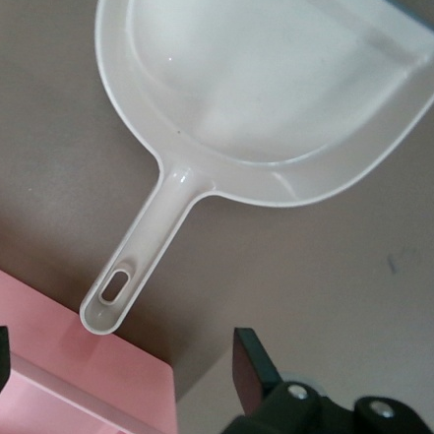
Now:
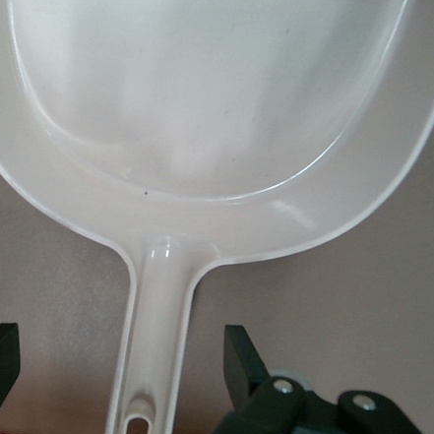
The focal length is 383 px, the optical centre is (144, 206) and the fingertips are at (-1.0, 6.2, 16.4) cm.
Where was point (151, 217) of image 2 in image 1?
[175, 149]
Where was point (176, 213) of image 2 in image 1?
[194, 153]
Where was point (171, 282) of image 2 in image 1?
[180, 195]
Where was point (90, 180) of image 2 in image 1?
[142, 106]
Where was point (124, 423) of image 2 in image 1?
[112, 272]
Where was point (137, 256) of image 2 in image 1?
[166, 170]
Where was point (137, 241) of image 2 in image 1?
[169, 161]
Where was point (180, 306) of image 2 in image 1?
[179, 213]
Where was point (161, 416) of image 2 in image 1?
[139, 276]
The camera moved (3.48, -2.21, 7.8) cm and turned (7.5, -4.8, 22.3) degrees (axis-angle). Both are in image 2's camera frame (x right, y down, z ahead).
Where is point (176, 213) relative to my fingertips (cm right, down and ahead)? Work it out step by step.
Same point in image 1: (194, 153)
Lens distortion: small
With the camera's turn undone = (194, 153) rotated by (-7.5, 4.8, -22.3) degrees = (211, 181)
Disparity in x = 211 - 176 = 35 px
Pixels from centre = 211 - 144 = 67 px
Depth = (focal length · move right - pixels from centre · move ahead) / disparity = (383 · 3.48 - 67 · 7.8) / 35 = (1332.84 - 522.6) / 35 = 810.24 / 35 = 23.1 cm
Right of the camera = (x - centre x) · depth / focal length = (176 - 144) · 23.1 / 383 = 1.9 cm
Down from the camera = (y - centre y) · depth / focal length = (213 - 206) · 23.1 / 383 = 0.4 cm
From the fingertips = (right, down, depth) - fingertips = (1.9, 0.4, 23.1) - (-1.0, 6.2, 16.4) = (2.9, -5.8, 6.7) cm
If I closed now, would that point be between the fingertips? no
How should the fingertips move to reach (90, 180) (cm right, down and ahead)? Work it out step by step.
Same point in image 1: (142, 106)
Lens distortion: small
With the camera's turn undone = (142, 106) rotated by (-7.5, 4.8, -22.3) degrees = (146, 159)
Disparity in x = 146 - 90 = 56 px
Pixels from centre = 146 - 144 = 2 px
Depth = (focal length · move right - pixels from centre · move ahead) / disparity = (383 · 3.48 - 2 · 7.8) / 56 = (1332.84 - 15.6) / 56 = 1317.24 / 56 = 23.5 cm
Right of the camera = (x - centre x) · depth / focal length = (90 - 144) · 23.5 / 383 = -3.3 cm
Down from the camera = (y - centre y) · depth / focal length = (180 - 206) · 23.5 / 383 = -1.6 cm
From the fingertips = (right, down, depth) - fingertips = (-3.3, -1.6, 23.5) - (-1.0, 6.2, 16.4) = (-2.3, -7.8, 7.1) cm
If I closed now, would that point be between the fingertips? no
